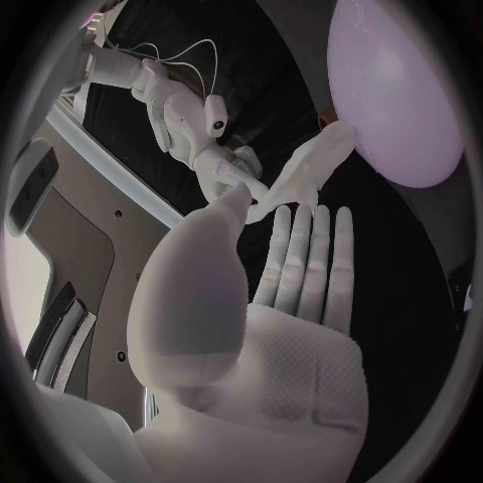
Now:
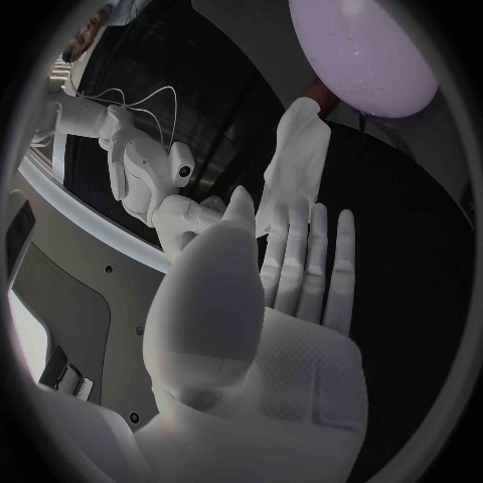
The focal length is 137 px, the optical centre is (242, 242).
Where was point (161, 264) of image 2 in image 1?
[169, 218]
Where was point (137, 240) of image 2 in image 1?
[148, 191]
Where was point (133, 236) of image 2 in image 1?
[145, 186]
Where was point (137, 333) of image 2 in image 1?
[136, 279]
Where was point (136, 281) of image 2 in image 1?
[142, 229]
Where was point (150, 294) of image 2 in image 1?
[154, 244]
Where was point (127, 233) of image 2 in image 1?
[139, 182]
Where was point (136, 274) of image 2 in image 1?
[143, 223]
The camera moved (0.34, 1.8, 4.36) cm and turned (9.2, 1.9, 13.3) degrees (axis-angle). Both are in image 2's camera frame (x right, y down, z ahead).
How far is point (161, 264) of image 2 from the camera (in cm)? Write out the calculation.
Match in image 1: (169, 218)
Lens distortion: too large to triangulate
Estimated depth ≈ 135.2 cm
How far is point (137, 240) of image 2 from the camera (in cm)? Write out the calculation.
Match in image 1: (148, 191)
Lens distortion: too large to triangulate
Estimated depth ≈ 124.6 cm
